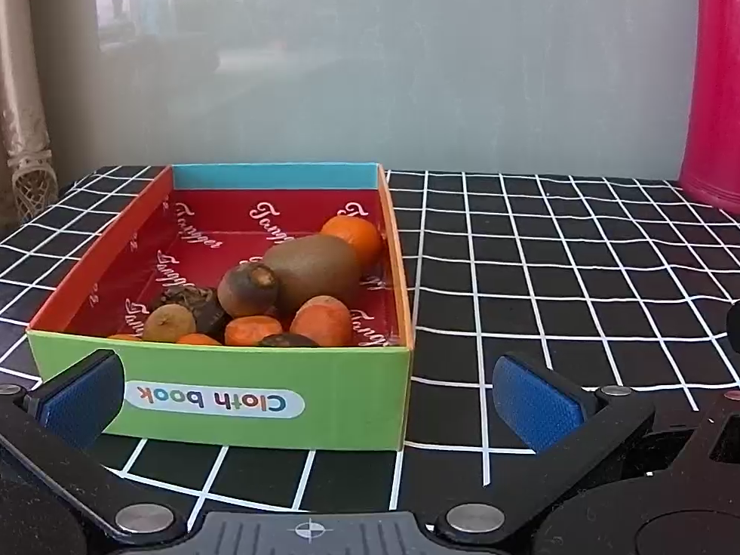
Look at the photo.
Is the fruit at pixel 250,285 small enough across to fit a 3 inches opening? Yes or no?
Yes
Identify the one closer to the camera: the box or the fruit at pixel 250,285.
The fruit
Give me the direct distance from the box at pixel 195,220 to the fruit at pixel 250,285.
Approx. 6.7 inches
